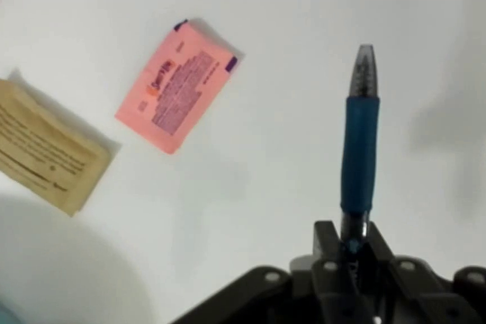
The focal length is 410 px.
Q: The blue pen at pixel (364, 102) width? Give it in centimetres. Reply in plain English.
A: For the blue pen at pixel (364, 102), the width is 1.1 cm.
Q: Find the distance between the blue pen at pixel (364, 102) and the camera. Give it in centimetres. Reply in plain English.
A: The blue pen at pixel (364, 102) has a depth from the camera of 13.4 cm.
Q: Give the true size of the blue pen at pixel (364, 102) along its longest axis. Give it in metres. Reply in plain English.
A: The longest side of the blue pen at pixel (364, 102) is approximately 0.073 m.
